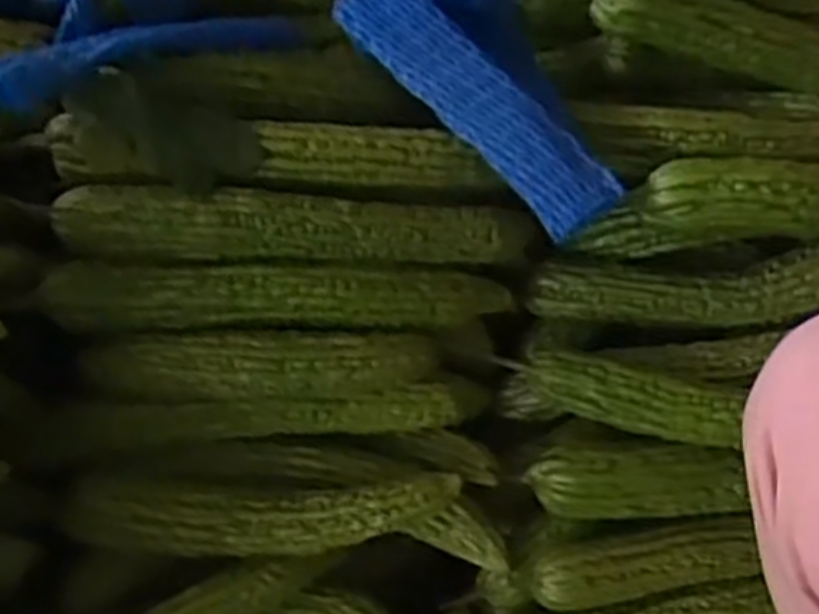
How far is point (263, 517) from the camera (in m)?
0.577
